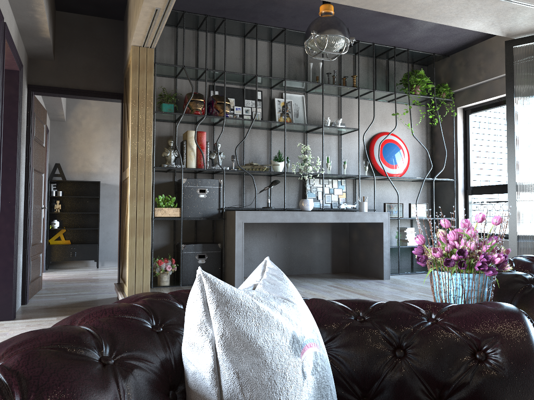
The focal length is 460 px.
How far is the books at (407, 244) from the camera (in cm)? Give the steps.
Endpoints: (399, 244), (417, 244)
Actual size ≈ 26.2 cm
Size in the image = 417 - 399 = 18 px
Depth = focal length · actual size / size in the image = 460 · 26.2 / 18 = 669.6 cm
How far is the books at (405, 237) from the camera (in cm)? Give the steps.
Endpoints: (394, 236), (416, 236)
Actual size ≈ 31.1 cm
Size in the image = 416 - 394 = 22 px
Depth = focal length · actual size / size in the image = 460 · 31.1 / 22 = 650.3 cm
